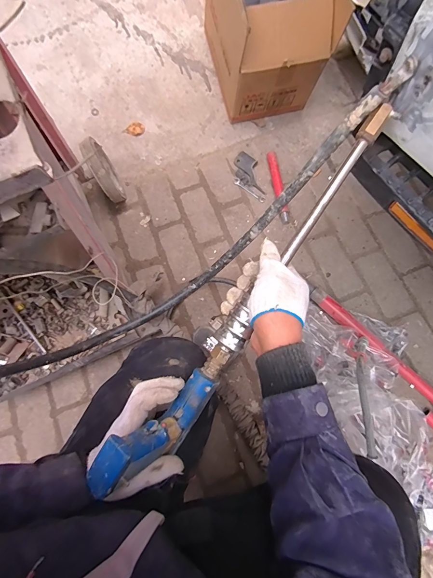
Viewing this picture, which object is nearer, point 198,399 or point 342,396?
point 198,399

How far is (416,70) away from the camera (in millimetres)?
370

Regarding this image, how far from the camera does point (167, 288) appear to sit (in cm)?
92.7

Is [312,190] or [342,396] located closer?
[342,396]

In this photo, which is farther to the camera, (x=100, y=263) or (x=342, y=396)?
(x=342, y=396)

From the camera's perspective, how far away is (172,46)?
1.066m

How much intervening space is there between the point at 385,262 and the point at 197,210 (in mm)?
569

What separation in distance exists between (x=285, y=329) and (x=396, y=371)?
0.567m

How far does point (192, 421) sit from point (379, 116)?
1.542ft

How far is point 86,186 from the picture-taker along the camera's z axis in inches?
39.28

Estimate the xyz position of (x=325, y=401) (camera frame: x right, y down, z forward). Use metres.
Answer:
(0.116, 0.119, 0.341)

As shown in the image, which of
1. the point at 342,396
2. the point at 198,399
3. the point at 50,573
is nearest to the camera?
the point at 50,573

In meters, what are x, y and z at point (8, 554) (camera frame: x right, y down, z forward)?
(-0.158, 0.201, 0.244)

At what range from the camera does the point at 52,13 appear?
1.052 m

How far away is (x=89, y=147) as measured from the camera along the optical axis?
847 millimetres

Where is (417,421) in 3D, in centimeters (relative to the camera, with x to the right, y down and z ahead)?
(44.8, 29.5, 71.4)

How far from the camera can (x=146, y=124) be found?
1041 mm

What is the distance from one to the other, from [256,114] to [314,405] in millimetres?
971

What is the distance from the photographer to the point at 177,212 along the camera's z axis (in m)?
0.984

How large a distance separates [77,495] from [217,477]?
0.458 m

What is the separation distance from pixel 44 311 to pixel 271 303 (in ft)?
2.070

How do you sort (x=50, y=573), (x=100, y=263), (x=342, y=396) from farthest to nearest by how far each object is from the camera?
(x=342, y=396)
(x=100, y=263)
(x=50, y=573)

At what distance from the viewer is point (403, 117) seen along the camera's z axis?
42.1 centimetres
